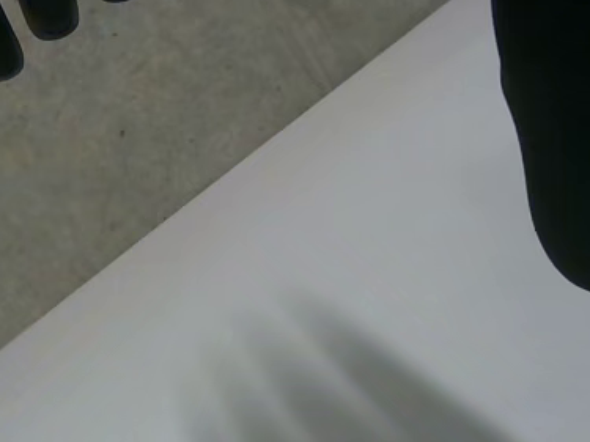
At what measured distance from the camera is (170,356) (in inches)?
15.35

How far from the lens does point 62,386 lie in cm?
44.5

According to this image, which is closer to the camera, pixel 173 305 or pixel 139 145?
pixel 173 305

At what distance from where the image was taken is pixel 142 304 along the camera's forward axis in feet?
1.60

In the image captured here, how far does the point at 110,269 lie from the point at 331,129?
259 mm

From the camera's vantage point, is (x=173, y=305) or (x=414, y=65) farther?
(x=414, y=65)

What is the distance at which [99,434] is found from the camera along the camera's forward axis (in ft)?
1.18

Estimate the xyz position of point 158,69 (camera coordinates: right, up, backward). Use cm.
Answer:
(-13.9, 15.3, -61.4)

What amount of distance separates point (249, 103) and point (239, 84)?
0.02 meters

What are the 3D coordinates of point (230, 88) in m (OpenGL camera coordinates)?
(-0.068, 0.139, -0.644)

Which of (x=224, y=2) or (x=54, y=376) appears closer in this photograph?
(x=54, y=376)

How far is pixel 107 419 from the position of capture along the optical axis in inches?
14.50

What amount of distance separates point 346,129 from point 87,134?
0.851 ft

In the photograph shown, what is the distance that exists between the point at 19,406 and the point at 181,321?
0.517 ft

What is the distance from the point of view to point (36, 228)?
1.979 ft

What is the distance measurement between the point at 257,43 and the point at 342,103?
0.12m

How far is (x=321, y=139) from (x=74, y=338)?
0.912ft

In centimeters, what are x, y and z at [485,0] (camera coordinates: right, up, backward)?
(18.8, 21.9, -62.8)

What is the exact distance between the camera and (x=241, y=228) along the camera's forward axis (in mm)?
502

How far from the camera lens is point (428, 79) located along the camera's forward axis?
526mm

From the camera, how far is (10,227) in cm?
59.3
